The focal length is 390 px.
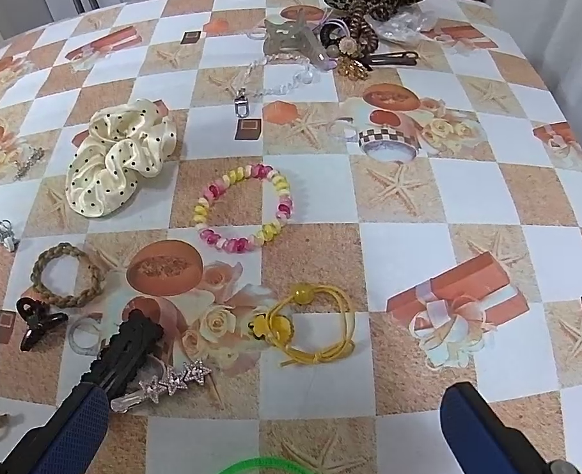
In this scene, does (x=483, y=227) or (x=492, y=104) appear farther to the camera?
(x=492, y=104)

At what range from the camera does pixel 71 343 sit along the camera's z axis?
22.5 centimetres

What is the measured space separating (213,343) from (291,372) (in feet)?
0.163

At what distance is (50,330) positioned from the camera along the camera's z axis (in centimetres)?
23.0

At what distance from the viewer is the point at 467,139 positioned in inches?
12.53

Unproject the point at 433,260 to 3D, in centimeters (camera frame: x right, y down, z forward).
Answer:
(9.7, 1.5, 25.7)

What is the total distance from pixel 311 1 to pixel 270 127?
0.800 ft

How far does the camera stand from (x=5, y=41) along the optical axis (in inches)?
18.08

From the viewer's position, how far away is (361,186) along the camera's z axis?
0.289 metres

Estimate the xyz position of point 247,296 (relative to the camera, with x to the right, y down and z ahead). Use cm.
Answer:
(-2.7, 3.7, 24.4)

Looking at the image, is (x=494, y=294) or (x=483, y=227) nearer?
(x=494, y=294)

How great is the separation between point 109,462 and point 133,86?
340mm

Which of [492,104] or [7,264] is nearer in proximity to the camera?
[7,264]

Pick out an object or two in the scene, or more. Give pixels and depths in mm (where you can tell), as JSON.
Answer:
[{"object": "black hair clip", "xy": [124, 357], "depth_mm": 216}, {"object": "yellow hair tie", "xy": [309, 328]}, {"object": "cream dotted scrunchie", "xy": [117, 164], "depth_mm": 262}, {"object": "star clip", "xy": [172, 382], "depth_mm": 207}, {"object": "braided band", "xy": [66, 275]}, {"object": "bead bracelet", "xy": [245, 209]}]

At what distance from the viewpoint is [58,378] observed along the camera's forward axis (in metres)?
0.213

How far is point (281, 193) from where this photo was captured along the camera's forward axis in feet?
0.915

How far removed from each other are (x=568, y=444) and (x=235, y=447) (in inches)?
8.60

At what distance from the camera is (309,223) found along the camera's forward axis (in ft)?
0.891
